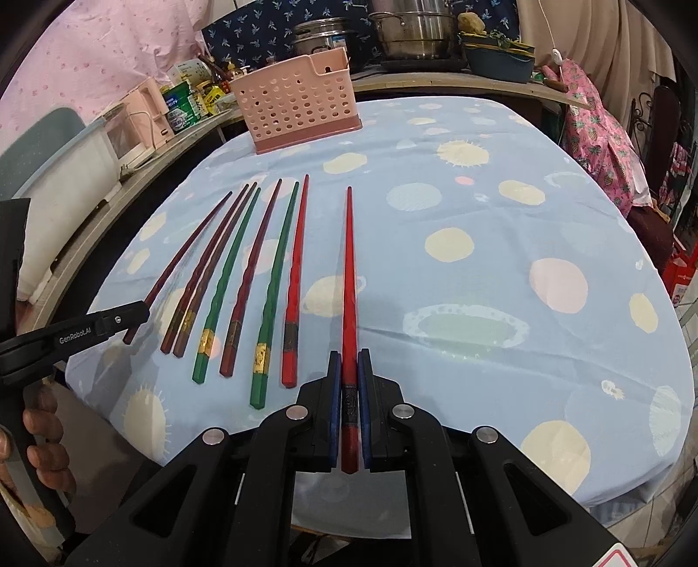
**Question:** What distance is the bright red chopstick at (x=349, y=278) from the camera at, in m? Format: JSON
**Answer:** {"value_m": 0.170}

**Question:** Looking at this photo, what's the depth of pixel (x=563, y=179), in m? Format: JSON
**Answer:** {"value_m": 0.207}

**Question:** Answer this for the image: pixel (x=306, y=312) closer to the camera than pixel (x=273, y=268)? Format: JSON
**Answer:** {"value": true}

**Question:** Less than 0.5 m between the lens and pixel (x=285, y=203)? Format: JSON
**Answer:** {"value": true}

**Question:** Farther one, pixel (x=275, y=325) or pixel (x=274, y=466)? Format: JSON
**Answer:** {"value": "pixel (x=275, y=325)"}

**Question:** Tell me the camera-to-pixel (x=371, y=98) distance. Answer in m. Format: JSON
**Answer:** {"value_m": 0.567}

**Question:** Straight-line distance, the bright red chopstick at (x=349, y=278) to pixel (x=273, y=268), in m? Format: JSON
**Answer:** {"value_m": 0.067}

